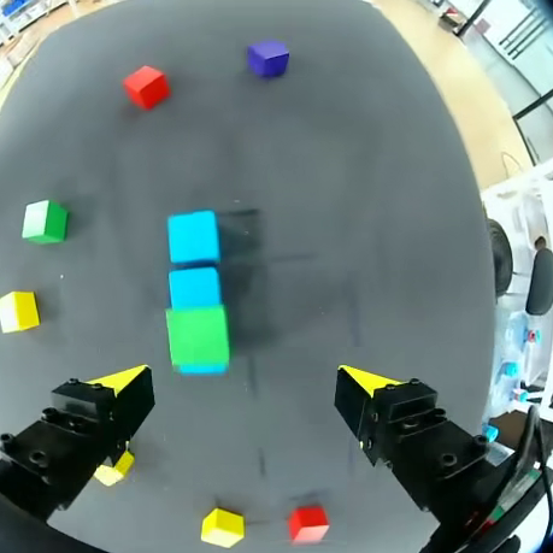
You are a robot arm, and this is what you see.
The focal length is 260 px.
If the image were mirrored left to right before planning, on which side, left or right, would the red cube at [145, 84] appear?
right
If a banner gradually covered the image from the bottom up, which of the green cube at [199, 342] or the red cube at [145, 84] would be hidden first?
the green cube
